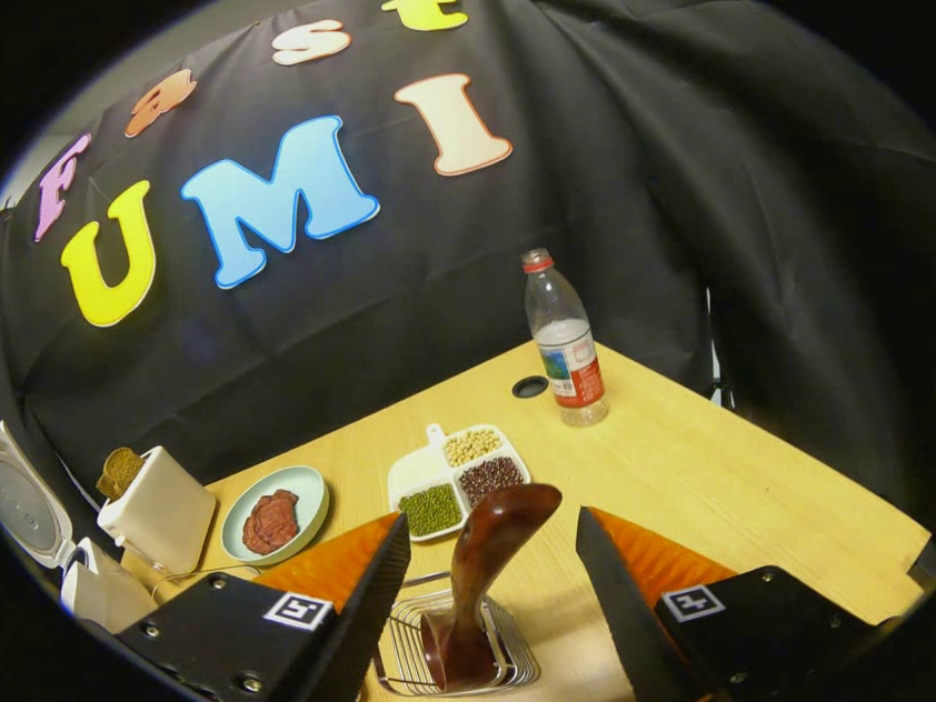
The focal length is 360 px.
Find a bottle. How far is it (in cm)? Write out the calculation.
Pixel: (556, 314)
Opposite edges: (536, 345), (589, 327)
Span in pixels = √((589 − 536)² + (345 − 327)²) = 56 px
Real span ≈ 5.7 cm
Depth = focal length × real span / span in pixels = 360 × 5.7 / 56 = 36.6 cm
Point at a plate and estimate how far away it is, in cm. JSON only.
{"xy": [299, 479], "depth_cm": 46.7}
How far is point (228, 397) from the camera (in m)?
0.627
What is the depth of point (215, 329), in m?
0.578
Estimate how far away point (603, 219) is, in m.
0.634
